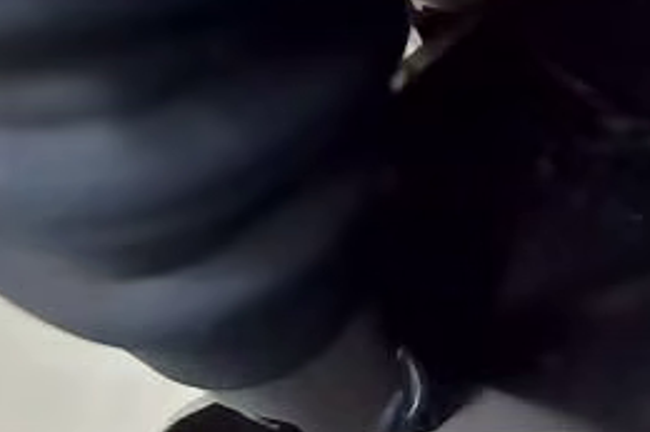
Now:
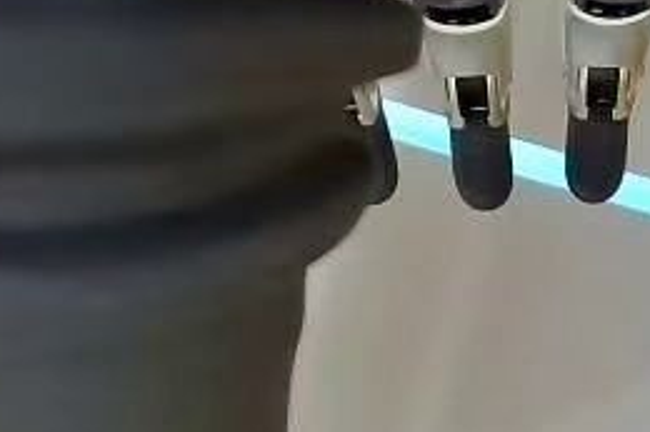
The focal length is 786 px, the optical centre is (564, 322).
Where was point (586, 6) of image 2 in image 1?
moved
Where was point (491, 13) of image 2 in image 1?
moved
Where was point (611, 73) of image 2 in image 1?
moved
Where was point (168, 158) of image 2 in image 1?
on the gripper
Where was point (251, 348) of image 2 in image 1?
on the gripper
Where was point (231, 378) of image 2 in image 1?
on the gripper
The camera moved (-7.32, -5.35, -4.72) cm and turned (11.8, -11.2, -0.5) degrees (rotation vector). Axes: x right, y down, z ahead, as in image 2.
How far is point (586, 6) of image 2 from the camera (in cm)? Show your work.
Match in image 1: it moved, so can't triangulate
Estimated depth ≈ 13.9 cm
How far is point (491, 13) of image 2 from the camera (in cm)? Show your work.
Match in image 1: it moved, so can't triangulate
Estimated depth ≈ 13.9 cm
